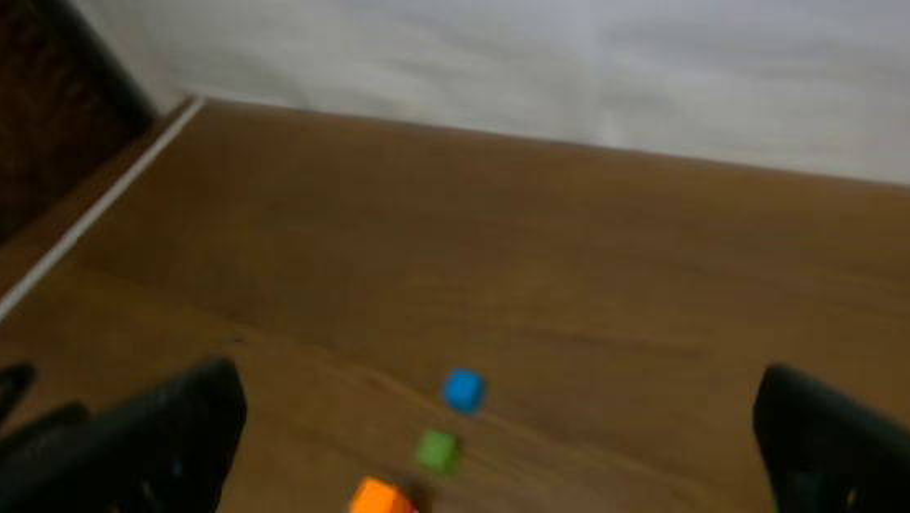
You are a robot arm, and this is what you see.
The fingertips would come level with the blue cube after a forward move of 284 mm.
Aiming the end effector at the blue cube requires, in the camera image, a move down.
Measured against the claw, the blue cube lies left.
